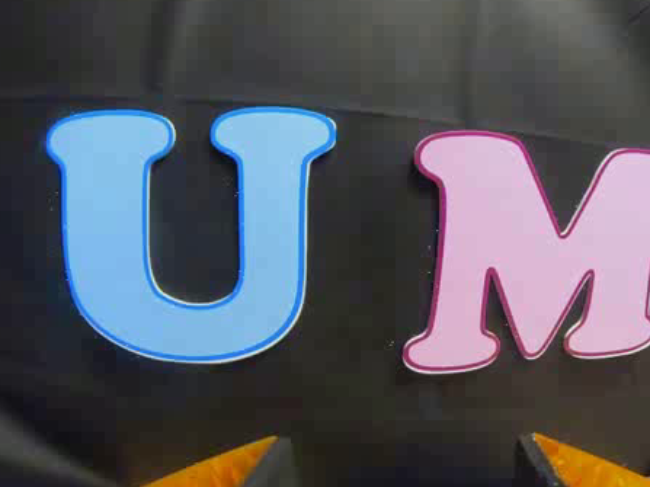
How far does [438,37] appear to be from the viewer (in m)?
0.472

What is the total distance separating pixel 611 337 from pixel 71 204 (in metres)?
0.666

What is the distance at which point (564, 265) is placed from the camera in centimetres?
49.2

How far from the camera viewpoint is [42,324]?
506mm

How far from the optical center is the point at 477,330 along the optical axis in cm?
50.4

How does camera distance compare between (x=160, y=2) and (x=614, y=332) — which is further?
(x=614, y=332)

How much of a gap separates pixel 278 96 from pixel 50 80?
0.957 feet

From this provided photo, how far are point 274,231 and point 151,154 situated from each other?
0.531ft

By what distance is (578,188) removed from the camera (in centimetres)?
48.1

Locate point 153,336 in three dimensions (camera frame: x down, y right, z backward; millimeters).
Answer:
(116, -194, -492)

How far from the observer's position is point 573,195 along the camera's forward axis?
1.582ft

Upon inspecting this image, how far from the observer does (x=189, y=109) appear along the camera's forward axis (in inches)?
18.60

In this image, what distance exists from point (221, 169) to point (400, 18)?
274mm

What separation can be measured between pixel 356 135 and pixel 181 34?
24.5 cm

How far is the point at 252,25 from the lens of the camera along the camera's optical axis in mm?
469

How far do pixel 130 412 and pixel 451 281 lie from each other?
0.448 m

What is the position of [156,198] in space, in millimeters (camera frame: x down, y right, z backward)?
(-52, -181, -477)

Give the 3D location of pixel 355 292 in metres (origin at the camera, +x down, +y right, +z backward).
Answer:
(0.060, 0.031, -0.501)

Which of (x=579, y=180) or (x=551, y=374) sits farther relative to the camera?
(x=551, y=374)

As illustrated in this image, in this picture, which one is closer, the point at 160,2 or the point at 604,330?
the point at 160,2

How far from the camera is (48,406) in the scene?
54.2cm
